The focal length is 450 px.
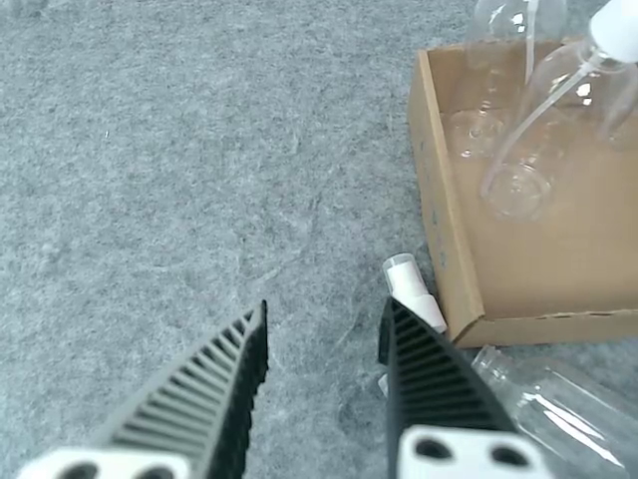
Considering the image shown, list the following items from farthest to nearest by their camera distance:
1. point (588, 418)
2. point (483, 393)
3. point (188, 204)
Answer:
point (188, 204) > point (588, 418) > point (483, 393)

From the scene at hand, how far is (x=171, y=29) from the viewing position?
345mm

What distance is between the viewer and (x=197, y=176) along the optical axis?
0.924 ft

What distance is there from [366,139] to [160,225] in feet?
0.45

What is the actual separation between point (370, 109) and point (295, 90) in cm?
5.4

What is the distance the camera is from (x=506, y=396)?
8.28 inches

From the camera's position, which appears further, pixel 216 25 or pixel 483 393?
pixel 216 25

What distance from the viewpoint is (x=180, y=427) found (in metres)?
0.08

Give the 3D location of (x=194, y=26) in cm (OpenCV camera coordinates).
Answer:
(-9.4, -16.5, 34.6)

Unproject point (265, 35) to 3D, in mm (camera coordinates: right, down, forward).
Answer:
(-39, -154, 337)

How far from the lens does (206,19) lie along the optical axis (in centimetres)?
34.9

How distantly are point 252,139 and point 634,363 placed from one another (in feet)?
0.80

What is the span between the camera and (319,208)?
0.874 ft

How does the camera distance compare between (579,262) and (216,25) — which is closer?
(579,262)

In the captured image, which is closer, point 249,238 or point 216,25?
point 249,238

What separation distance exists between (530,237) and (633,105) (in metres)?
0.11

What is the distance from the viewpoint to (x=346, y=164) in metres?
0.28

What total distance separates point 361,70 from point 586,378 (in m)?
0.23

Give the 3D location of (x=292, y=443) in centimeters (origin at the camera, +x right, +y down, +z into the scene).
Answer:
(-1.2, 9.4, 21.0)

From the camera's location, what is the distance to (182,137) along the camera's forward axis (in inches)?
11.68

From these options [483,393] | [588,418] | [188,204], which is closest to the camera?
[483,393]

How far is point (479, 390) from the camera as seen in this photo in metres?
0.09

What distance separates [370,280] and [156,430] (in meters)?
0.17
